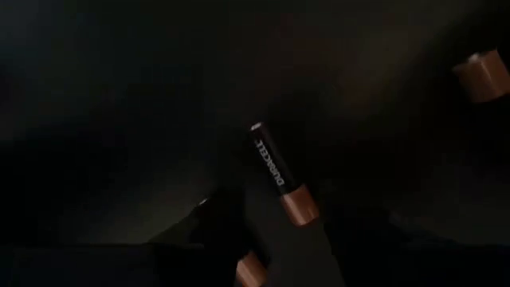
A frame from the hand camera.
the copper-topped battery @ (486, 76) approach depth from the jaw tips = 9 millimeters
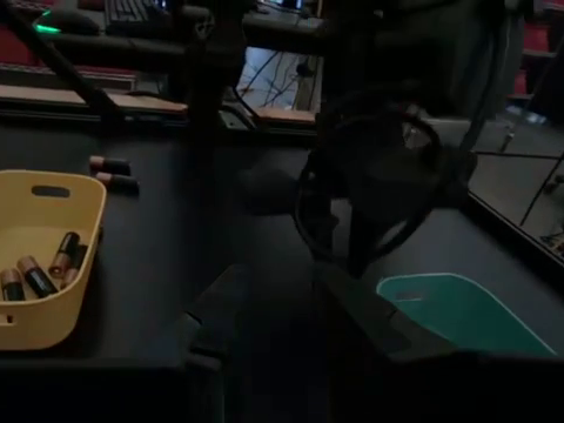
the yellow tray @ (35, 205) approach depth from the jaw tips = 236 millimeters
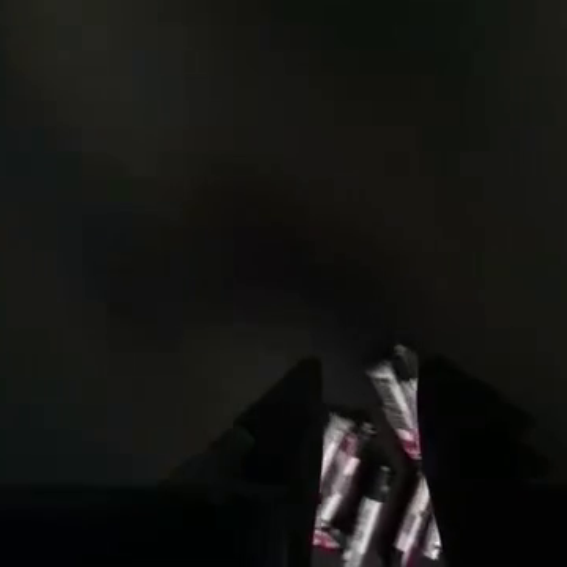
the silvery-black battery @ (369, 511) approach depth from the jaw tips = 63 millimeters
